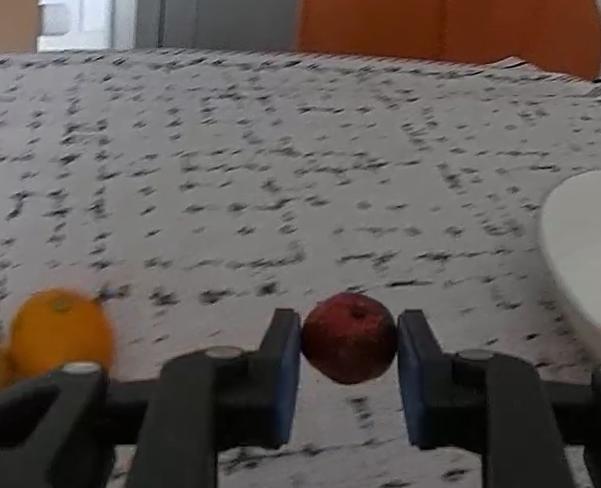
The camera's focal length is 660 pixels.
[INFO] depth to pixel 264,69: 49.6 cm
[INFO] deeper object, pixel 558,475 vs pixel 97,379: Pixel 97,379
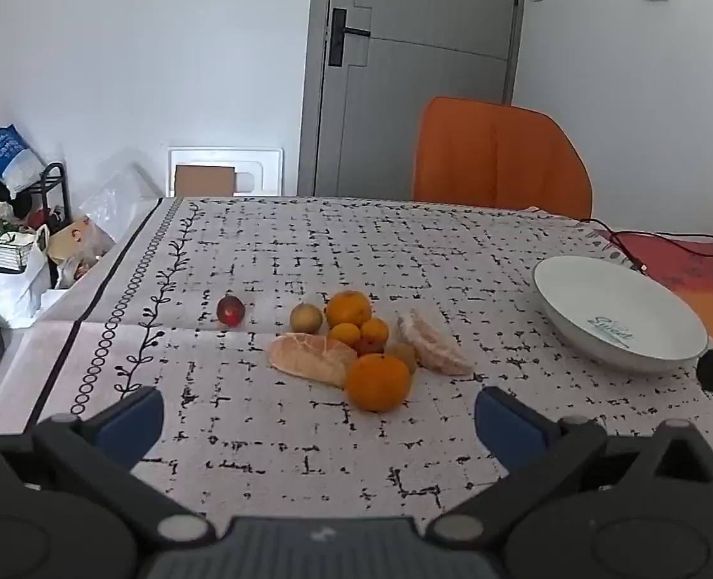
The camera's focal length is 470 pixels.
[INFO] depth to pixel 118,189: 158.8 cm
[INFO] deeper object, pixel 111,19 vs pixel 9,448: Pixel 111,19
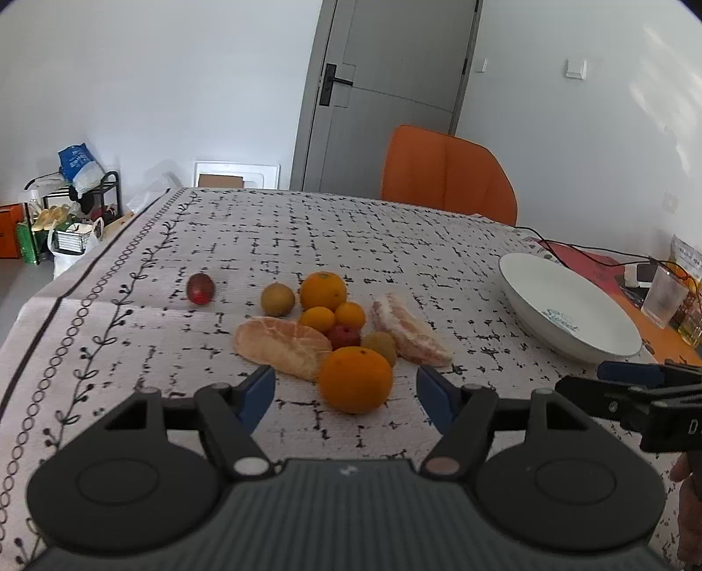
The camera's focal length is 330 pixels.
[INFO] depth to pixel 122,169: 140.3 cm
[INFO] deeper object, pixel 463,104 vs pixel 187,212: Pixel 463,104
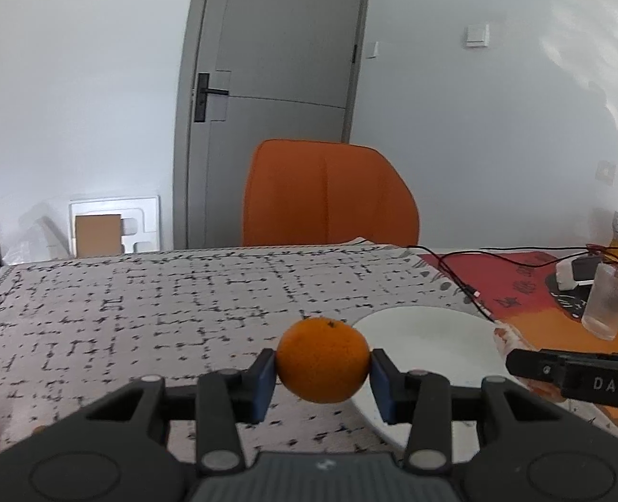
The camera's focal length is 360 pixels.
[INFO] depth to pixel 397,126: 141.7 cm
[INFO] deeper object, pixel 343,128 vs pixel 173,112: Pixel 343,128
